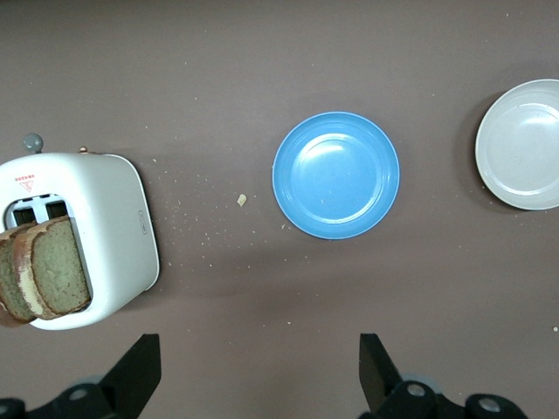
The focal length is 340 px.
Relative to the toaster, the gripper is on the right.
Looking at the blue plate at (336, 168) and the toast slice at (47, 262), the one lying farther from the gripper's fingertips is the blue plate.
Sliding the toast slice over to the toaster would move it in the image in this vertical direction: up.
